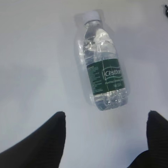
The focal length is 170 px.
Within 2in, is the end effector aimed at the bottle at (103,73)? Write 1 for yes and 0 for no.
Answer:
1
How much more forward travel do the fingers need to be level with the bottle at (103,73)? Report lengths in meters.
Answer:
0.167m.
